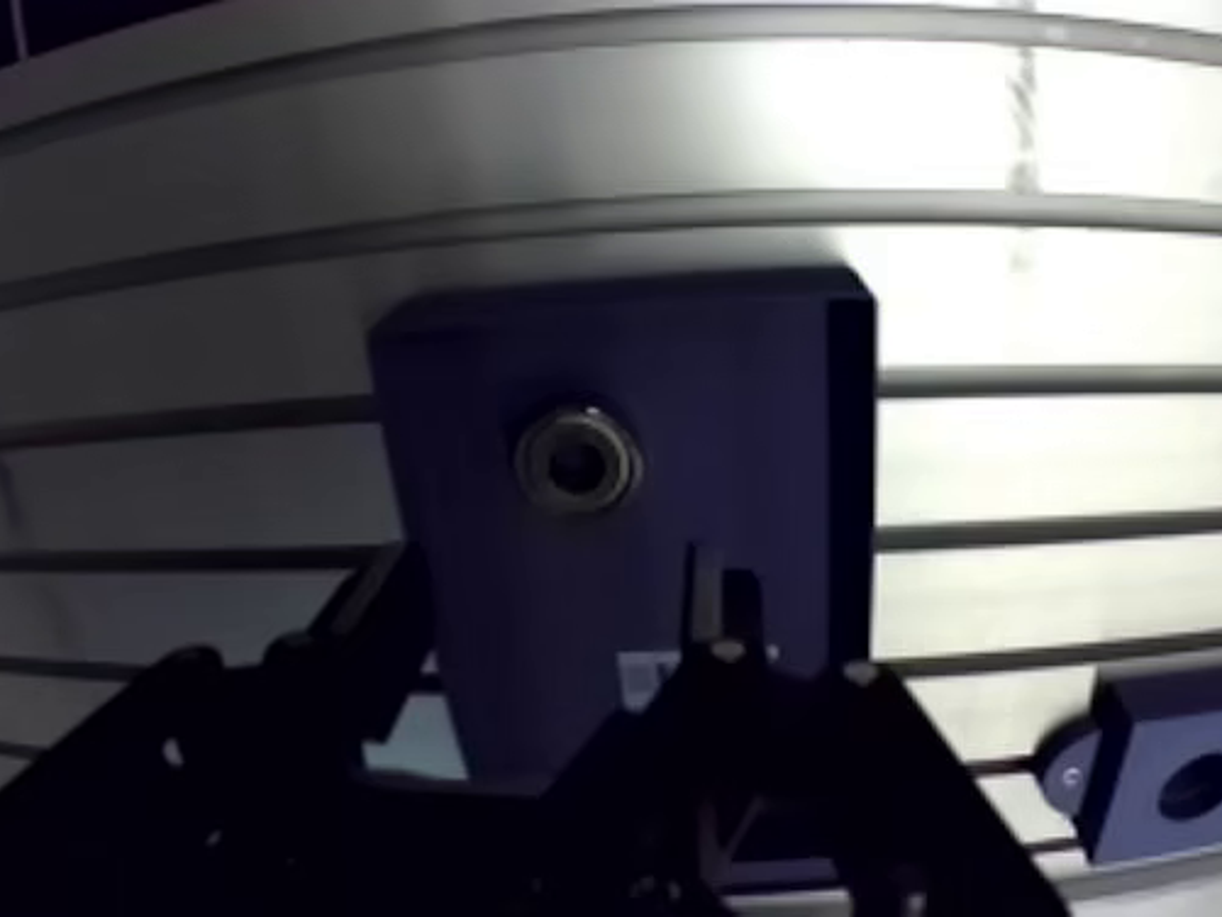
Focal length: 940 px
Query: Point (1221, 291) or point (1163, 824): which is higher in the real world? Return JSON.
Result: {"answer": "point (1163, 824)"}
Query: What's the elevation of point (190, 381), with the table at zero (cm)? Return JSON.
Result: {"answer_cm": 0.0}
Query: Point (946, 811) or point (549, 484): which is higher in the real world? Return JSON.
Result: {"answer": "point (946, 811)"}
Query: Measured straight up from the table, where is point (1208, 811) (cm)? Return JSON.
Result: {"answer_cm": 2.5}
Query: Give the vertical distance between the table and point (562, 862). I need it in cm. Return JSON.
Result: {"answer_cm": 18.3}
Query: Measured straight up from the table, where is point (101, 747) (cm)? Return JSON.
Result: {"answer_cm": 16.5}
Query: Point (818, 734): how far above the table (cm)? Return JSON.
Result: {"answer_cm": 14.9}
